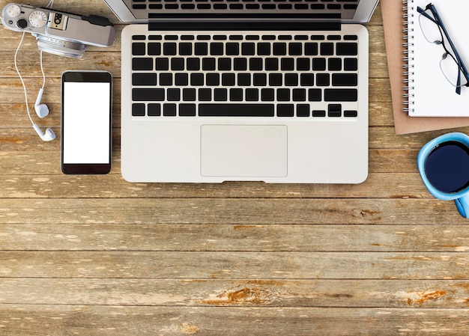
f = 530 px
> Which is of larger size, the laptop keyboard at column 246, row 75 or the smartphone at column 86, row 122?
the laptop keyboard
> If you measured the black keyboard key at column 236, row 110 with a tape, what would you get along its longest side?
approx. 91 mm
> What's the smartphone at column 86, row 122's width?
approx. 63 mm
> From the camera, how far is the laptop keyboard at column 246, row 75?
approx. 638 mm
